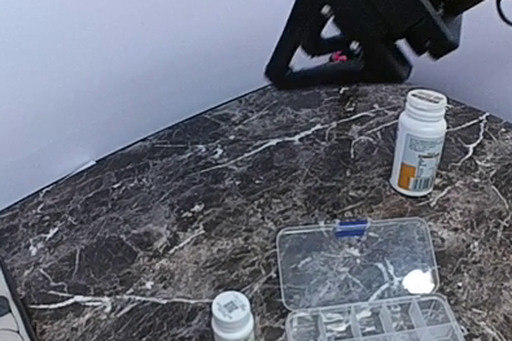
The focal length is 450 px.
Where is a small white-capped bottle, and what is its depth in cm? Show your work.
Pixel: (421, 125)
Edge pixels: (397, 138), (442, 147)
Size in the image = √((442 - 397)² + (147 - 138)²) = 46 px
Actual size ≈ 4.6 cm
Distance from the camera = focal length × actual size / size in the image = 450 × 4.6 / 46 = 45.0 cm
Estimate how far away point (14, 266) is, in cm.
38.2
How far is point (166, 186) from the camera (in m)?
0.48
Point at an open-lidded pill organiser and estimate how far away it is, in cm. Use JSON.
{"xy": [370, 322], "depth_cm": 33.6}
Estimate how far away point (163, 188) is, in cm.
47.6
